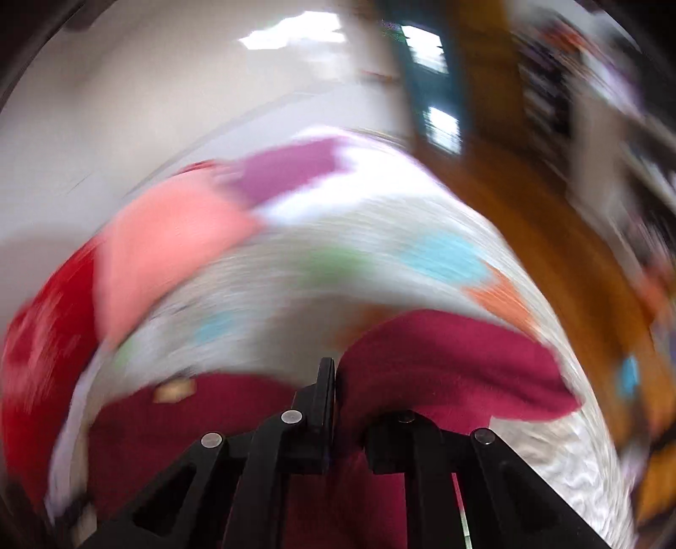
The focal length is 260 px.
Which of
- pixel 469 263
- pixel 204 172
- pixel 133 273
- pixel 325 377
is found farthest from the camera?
pixel 204 172

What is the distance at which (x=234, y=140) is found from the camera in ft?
4.953

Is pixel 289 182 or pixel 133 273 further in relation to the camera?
pixel 289 182

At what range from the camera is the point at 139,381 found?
1.001ft

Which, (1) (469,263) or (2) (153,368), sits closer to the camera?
(1) (469,263)

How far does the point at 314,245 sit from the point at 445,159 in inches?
77.77

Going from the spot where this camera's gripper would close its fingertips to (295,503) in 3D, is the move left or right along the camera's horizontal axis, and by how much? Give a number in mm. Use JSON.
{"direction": "left", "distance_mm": 33}

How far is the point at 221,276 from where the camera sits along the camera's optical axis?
0.398 metres

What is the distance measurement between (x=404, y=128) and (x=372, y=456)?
2666 mm

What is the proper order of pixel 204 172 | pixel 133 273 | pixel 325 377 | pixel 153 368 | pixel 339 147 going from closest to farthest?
pixel 325 377, pixel 153 368, pixel 133 273, pixel 204 172, pixel 339 147

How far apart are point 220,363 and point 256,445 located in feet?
0.780

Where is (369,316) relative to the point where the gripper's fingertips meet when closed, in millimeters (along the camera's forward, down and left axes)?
(113, -21, -27)

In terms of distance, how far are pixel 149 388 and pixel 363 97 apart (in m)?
1.965

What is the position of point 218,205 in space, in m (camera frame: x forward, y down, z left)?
(0.405, -0.167, 0.213)

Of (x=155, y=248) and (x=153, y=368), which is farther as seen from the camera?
(x=155, y=248)

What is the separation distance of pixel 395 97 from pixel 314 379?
2548 mm

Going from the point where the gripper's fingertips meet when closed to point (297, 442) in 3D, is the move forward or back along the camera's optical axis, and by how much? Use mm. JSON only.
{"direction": "back", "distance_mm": 61}

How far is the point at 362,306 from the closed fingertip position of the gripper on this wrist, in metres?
0.127

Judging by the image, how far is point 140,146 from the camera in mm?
1340

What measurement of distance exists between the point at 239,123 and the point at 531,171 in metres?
2.137

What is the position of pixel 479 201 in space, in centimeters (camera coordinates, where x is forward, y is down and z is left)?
(129.8, -57.8, -82.3)

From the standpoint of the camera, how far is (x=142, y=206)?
40.3 centimetres

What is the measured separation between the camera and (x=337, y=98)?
1401 mm

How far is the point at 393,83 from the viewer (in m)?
1.724

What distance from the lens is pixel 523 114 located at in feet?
4.413

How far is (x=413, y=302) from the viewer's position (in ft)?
0.784

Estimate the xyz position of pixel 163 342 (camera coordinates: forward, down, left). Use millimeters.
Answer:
(339, 67, 277)
